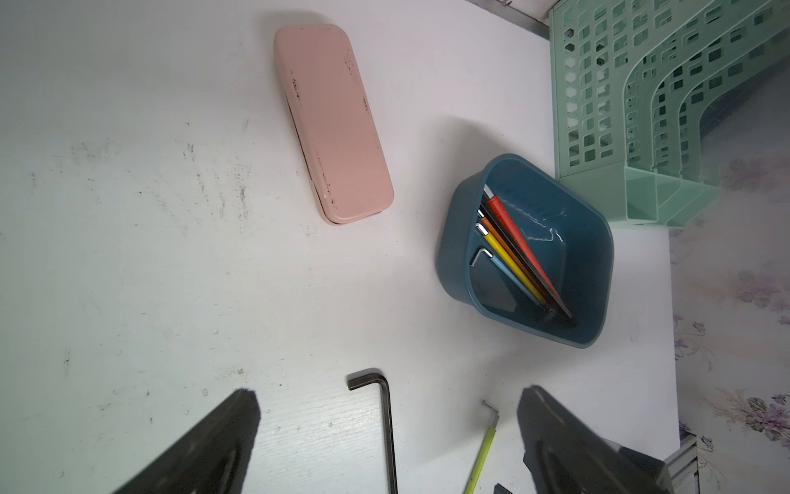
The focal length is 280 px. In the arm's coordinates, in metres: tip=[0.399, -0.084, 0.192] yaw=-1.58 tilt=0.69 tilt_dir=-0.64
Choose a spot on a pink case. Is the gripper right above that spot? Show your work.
Pink case: pixel (314, 55)
Spot straight below the gripper: (305, 314)
Offset right in the image ≈ -0.002 m
Offset up in the image ≈ 0.214 m
Image right, in the arm's axes = (cos(yaw), sin(yaw)) = (cos(-1.58), sin(-1.58)) = (-0.009, -1.000)
Image up, in the arm's axes = (-sin(yaw), cos(yaw)) = (1.000, -0.009)
Move = offset right × image right + offset up × image up = -0.002 × (-0.009, -1.000) + 0.214 × (1.000, -0.009) = (0.214, 0.000) m
New position = tip + move = (0.399, -0.084) + (0.214, 0.000) = (0.613, -0.084) m
Distance to move = √(0.214² + 0.000²) = 0.214 m
Lined up (within 0.02 m)? 0.214 ≥ 0.02, so no
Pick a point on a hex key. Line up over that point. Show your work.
Hex key: pixel (371, 378)
Spot straight below the gripper: (305, 314)
Offset right in the image ≈ 0.066 m
Offset up in the image ≈ -0.062 m
Image right, in the arm's axes = (cos(yaw), sin(yaw)) = (cos(-1.58), sin(-1.58)) = (-0.009, -1.000)
Image up, in the arm's axes = (-sin(yaw), cos(yaw)) = (1.000, -0.009)
Move = offset right × image right + offset up × image up = 0.066 × (-0.009, -1.000) + (-0.062) × (1.000, -0.009) = (-0.063, -0.065) m
New position = tip + move = (0.399, -0.084) + (-0.063, -0.065) = (0.336, -0.149) m
Distance to move = √((-0.063)² + (-0.065)²) = 0.091 m
Already lined up (within 0.02 m)? 0.091 ≥ 0.02, so no
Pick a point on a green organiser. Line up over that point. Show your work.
Green organiser: pixel (615, 139)
Spot straight below the gripper: (305, 314)
Offset right in the image ≈ 0.376 m
Offset up in the image ≈ 0.195 m
Image right, in the arm's axes = (cos(yaw), sin(yaw)) = (cos(-1.58), sin(-1.58)) = (-0.009, -1.000)
Image up, in the arm's axes = (-sin(yaw), cos(yaw)) = (1.000, -0.009)
Move = offset right × image right + offset up × image up = 0.376 × (-0.009, -1.000) + 0.195 × (1.000, -0.009) = (0.192, -0.378) m
New position = tip + move = (0.399, -0.084) + (0.192, -0.378) = (0.591, -0.462) m
Distance to move = √(0.192² + (-0.378)²) = 0.424 m
Already lined up (within 0.02 m)? 0.424 ≥ 0.02, so no
